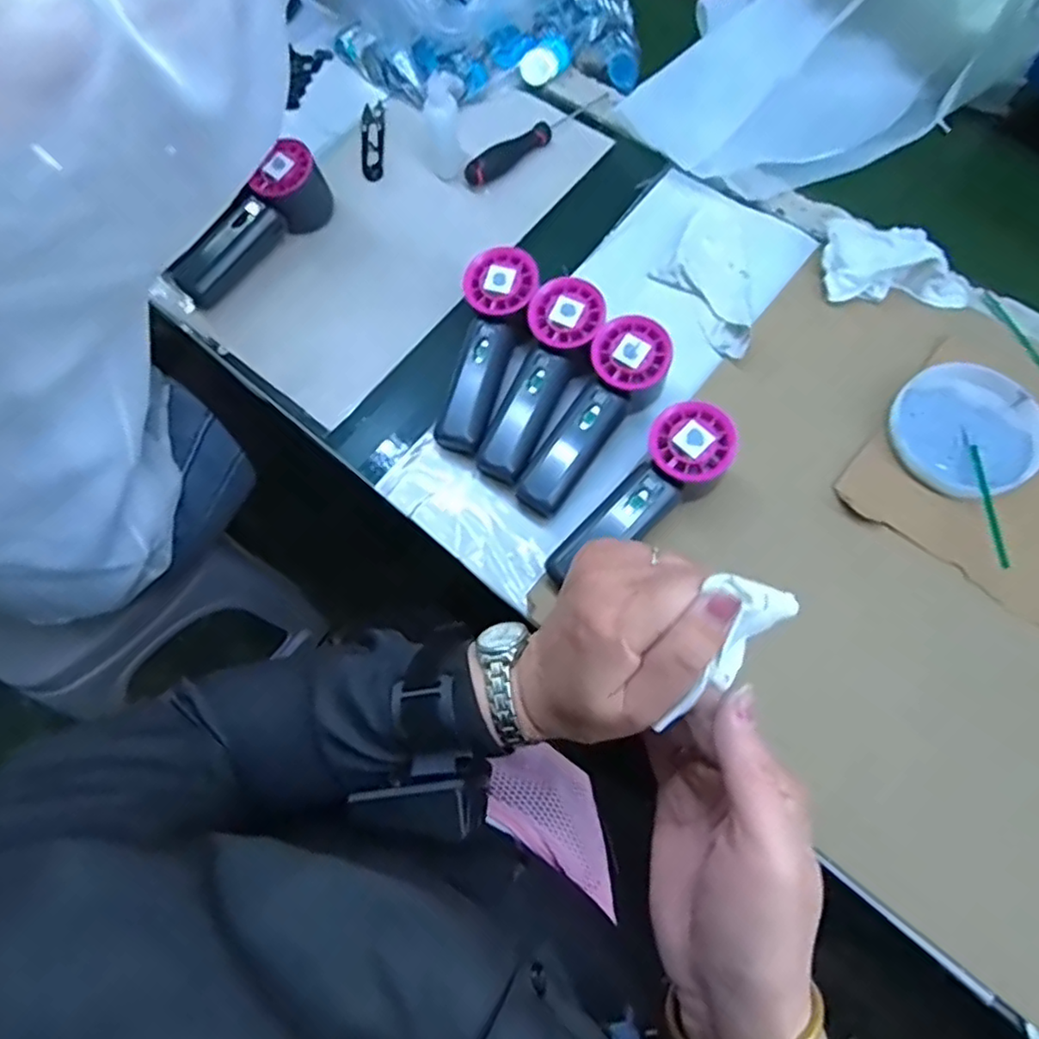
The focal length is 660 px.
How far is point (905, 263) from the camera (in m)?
0.504
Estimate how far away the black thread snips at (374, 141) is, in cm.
61.8
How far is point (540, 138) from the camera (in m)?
0.592
